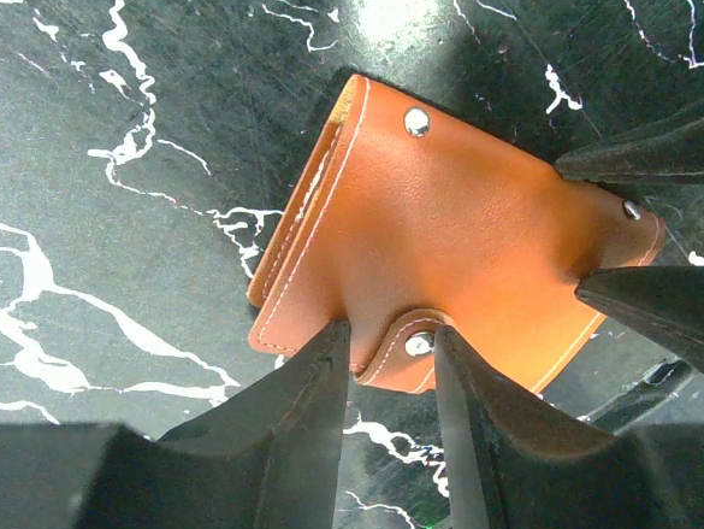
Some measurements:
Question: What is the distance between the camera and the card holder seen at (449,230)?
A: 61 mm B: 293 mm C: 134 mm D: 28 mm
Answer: C

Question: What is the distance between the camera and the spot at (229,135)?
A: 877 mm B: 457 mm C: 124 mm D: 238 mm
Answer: C

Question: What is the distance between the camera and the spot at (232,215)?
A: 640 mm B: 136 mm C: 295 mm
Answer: B

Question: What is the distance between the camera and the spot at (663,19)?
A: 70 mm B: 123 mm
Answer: B

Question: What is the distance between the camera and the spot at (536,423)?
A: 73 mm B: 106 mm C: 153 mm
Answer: A

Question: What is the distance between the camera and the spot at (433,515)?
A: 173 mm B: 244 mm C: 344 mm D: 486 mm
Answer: B

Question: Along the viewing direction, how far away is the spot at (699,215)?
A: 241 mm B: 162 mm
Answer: B

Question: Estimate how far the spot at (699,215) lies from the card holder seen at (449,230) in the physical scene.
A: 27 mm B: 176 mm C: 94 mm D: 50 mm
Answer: C

